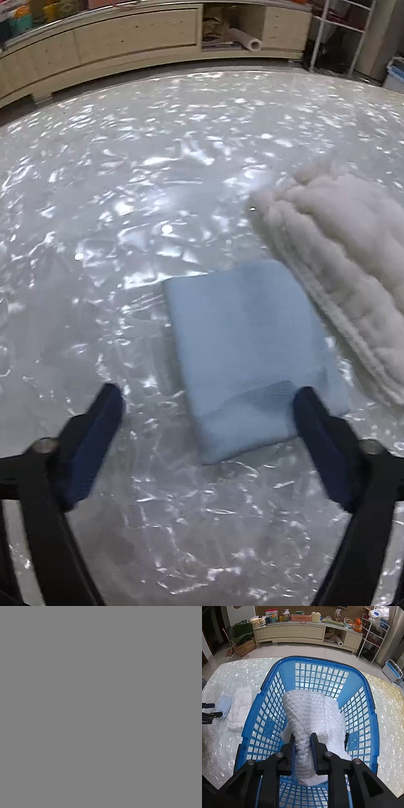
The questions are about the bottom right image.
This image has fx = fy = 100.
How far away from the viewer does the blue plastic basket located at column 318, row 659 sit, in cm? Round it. 17cm
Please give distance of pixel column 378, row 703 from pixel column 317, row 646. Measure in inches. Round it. 55in
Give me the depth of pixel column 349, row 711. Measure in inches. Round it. 8in
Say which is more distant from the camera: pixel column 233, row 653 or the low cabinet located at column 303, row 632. pixel column 233, row 653
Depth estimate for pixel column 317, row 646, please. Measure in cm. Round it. 129cm
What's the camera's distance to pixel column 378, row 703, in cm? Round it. 29cm
